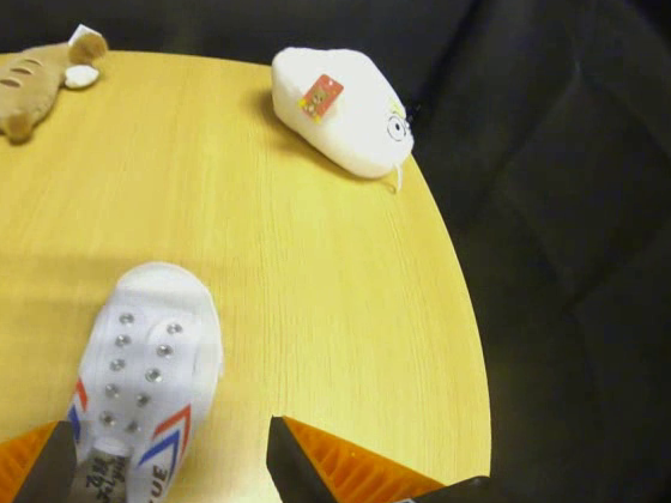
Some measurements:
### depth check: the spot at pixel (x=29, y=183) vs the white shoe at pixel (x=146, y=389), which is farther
spot at pixel (x=29, y=183)

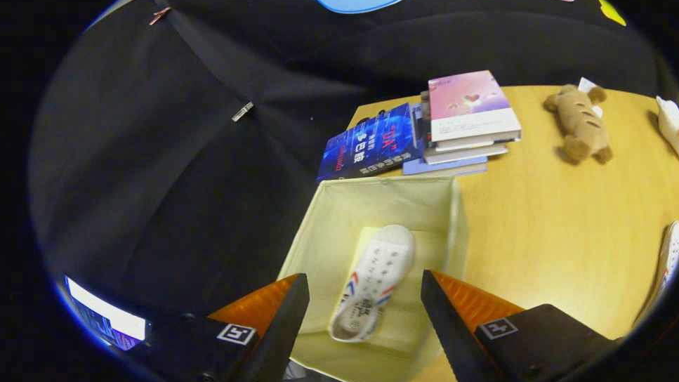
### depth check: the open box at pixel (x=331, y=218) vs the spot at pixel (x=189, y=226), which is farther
spot at pixel (x=189, y=226)

